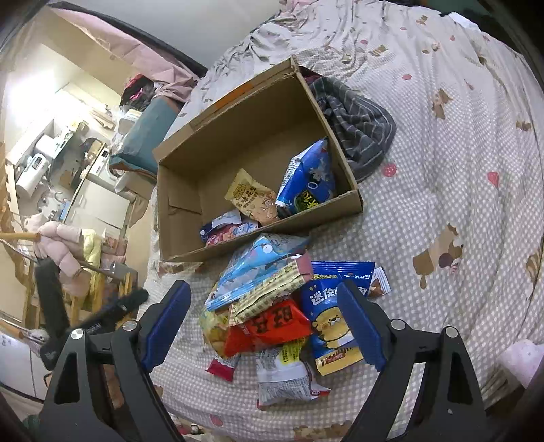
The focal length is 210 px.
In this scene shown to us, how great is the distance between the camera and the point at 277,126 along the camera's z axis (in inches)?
12.45

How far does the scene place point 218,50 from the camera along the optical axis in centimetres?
103.9

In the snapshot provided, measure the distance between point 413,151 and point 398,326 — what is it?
0.817 feet

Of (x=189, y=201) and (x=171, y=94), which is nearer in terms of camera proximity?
(x=189, y=201)

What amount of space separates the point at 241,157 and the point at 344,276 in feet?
0.926

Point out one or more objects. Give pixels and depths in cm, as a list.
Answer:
- light-blue bag (255,265): 19.9 cm
- grey striped cloth (357,119): 24.6 cm
- red bag (272,323): 16.8 cm
- open cardboard box (343,167): 18.7 cm
- blue bag (308,179): 22.2 cm
- tan pack (252,199): 32.0 cm

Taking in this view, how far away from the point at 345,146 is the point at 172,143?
0.338 metres

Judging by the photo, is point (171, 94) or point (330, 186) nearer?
point (330, 186)

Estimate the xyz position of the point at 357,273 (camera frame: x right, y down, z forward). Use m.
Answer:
(0.087, 0.044, 0.177)

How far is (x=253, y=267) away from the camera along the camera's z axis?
7.86 inches

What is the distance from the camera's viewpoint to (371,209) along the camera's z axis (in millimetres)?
225

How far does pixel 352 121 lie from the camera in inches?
10.05

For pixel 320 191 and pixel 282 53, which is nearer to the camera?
pixel 320 191

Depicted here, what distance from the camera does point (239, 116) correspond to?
281mm

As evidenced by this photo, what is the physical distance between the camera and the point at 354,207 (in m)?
0.211

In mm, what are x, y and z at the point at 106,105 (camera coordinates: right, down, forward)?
(-2435, -1868, 2148)

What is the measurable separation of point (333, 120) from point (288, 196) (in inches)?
7.37

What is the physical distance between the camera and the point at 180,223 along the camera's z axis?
34.7 centimetres
